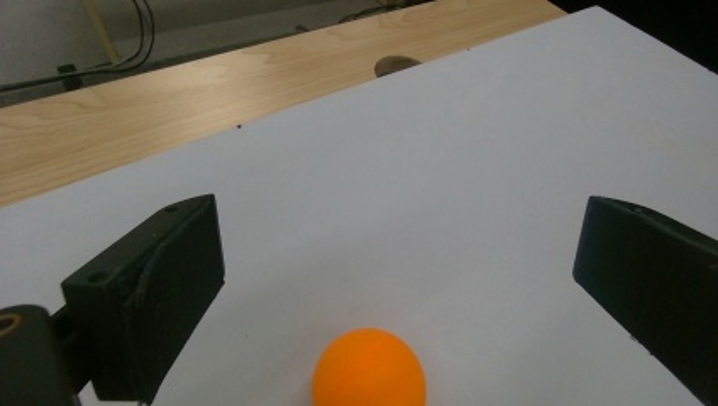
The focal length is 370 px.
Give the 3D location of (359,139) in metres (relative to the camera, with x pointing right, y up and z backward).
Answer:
(0.000, 0.040, -0.230)

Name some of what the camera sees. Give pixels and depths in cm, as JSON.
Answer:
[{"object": "ball", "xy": [370, 371], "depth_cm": 12.1}]

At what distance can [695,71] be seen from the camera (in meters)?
0.325

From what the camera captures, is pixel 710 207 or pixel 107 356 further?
pixel 710 207

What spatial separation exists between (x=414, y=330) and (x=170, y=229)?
12.3 centimetres

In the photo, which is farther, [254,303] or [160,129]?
[160,129]

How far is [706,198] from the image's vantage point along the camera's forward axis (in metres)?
0.237

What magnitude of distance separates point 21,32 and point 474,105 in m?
1.694

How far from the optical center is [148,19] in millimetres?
1220

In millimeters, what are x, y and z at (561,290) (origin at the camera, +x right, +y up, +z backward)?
(103, -44, -187)

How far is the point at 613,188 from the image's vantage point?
0.764 feet

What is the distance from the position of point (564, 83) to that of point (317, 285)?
0.258 metres

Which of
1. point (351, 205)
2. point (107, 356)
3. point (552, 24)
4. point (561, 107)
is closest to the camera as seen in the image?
point (107, 356)

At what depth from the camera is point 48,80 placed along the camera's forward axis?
1.165 metres

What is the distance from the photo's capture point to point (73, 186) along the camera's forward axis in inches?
7.32

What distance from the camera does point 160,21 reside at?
1.260 m

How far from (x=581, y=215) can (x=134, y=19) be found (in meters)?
1.465

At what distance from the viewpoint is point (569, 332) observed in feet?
0.570
